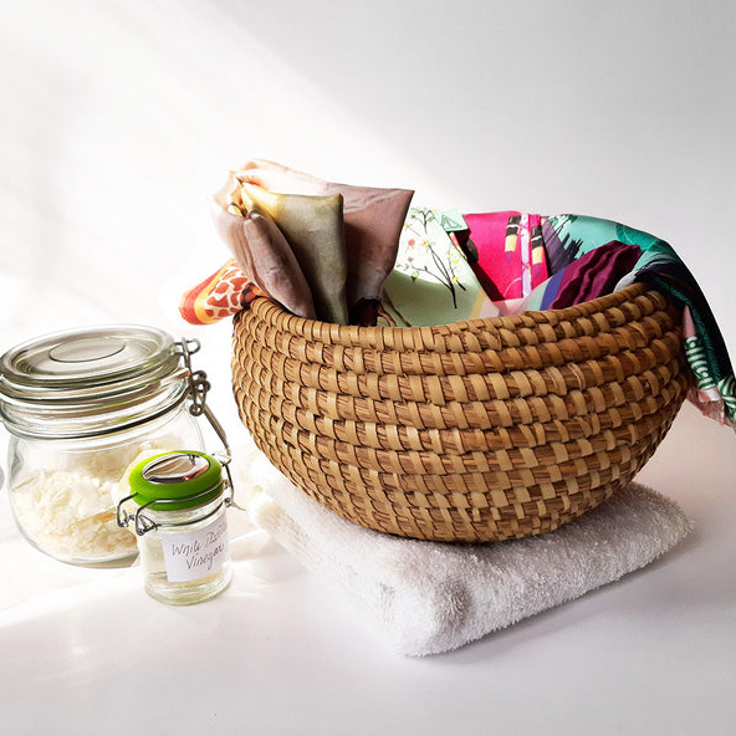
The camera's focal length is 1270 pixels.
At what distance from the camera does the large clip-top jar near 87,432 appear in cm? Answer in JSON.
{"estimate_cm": 73.8}
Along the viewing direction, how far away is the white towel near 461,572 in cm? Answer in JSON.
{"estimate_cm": 68.0}
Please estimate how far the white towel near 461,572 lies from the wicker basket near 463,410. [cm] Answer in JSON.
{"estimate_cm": 10.1}
